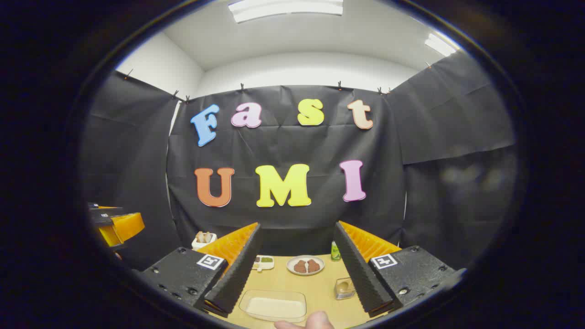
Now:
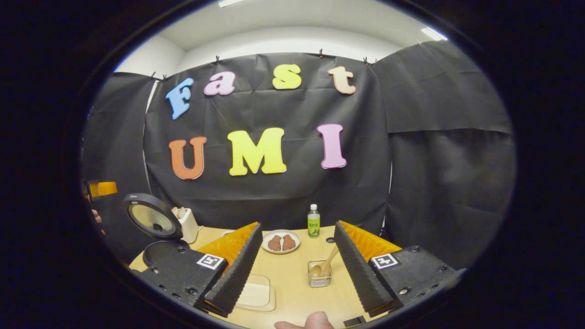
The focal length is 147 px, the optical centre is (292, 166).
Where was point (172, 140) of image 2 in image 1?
[198, 167]
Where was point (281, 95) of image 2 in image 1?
[306, 131]
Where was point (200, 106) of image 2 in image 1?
[227, 136]
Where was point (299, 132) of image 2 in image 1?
[323, 168]
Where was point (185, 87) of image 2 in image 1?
[211, 114]
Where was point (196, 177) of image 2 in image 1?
[222, 206]
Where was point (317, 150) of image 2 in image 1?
[340, 185]
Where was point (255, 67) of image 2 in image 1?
[280, 100]
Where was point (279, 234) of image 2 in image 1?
[303, 259]
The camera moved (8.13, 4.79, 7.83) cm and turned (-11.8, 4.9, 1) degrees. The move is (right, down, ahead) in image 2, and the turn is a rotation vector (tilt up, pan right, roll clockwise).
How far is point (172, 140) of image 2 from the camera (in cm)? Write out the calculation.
Same point in image 1: (198, 167)
Lens distortion: too large to triangulate
Depth ≈ 71.5 cm
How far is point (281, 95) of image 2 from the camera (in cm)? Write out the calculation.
Same point in image 1: (306, 131)
Lens distortion: too large to triangulate
Depth ≈ 84.9 cm
